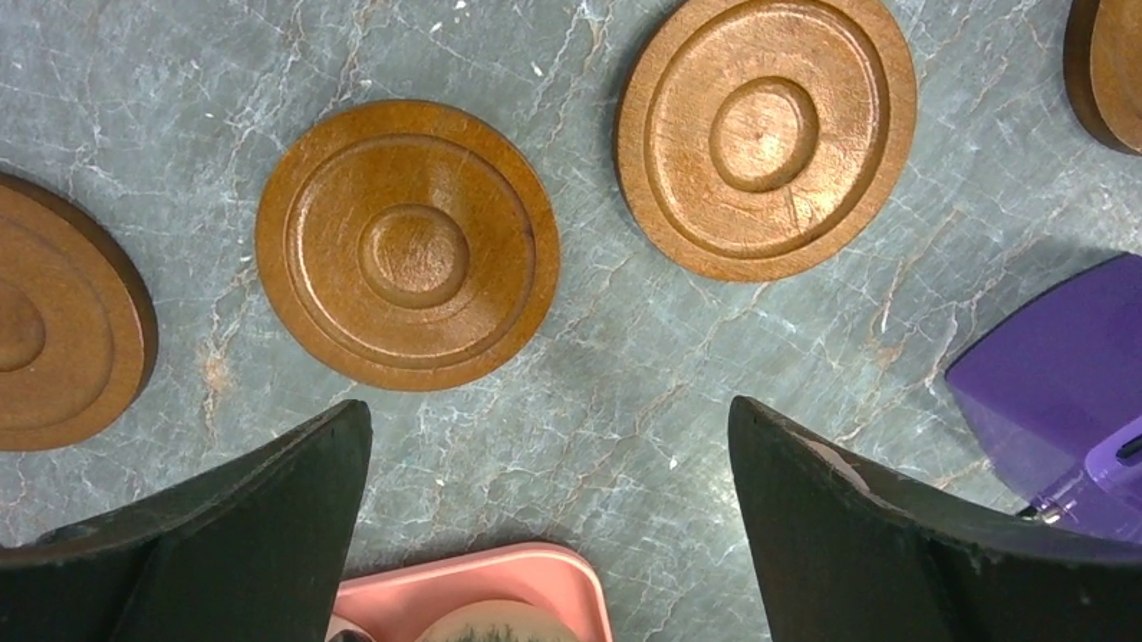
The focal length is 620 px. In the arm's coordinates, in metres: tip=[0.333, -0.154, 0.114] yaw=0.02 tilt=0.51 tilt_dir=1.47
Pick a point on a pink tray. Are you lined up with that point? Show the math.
Pink tray: at (510, 582)
Going straight down, the gripper lands at: (531, 290)
Error right in the image ≈ -0.013 m
Error up in the image ≈ -0.154 m
Image right, in the arm's axes = (cos(yaw), sin(yaw)) = (cos(0.02), sin(0.02)) = (1.000, 0.020)
Image up, in the arm's axes = (-sin(yaw), cos(yaw)) = (-0.020, 1.000)
Move = error right × image right + error up × image up = -0.013 × (1.000, 0.020) + (-0.154) × (-0.020, 1.000) = (-0.010, -0.154) m
Goal = tip + move = (0.333, -0.154) + (-0.010, -0.154) = (0.323, -0.308) m
Length of the move = √((-0.010)² + (-0.154)²) = 0.154 m
Lined up (within 0.02 m)? 0.154 ≥ 0.02, so no
